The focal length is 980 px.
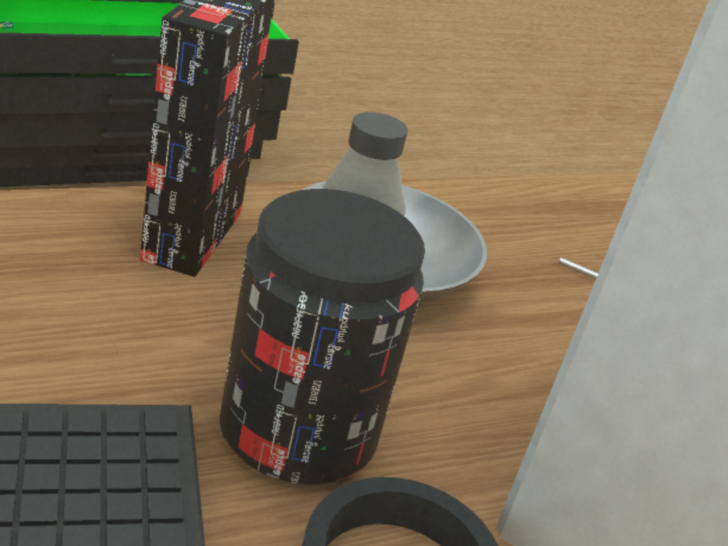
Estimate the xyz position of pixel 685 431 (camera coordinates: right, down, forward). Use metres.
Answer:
(0.138, 0.068, 0.426)

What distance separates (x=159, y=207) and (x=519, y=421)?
26.1cm

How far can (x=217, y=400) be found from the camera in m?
0.55

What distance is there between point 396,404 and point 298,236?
163 millimetres

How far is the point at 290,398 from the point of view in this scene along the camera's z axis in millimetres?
476

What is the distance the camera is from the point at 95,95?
2076mm

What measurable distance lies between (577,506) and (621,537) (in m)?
0.02

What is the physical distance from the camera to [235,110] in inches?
24.50

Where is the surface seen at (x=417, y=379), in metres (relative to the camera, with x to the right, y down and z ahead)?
(0.033, 0.065, 0.607)

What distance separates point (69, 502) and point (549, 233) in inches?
18.38

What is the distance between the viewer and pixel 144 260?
0.65 meters

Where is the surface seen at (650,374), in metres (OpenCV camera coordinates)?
(0.123, 0.044, 0.427)

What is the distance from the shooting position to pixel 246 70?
24.37 inches

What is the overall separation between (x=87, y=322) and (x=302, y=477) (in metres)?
0.17

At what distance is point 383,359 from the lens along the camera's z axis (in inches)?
18.71

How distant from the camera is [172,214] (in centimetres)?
62.5

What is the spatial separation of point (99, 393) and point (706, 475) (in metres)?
0.32

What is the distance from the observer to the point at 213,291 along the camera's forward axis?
63.9 cm
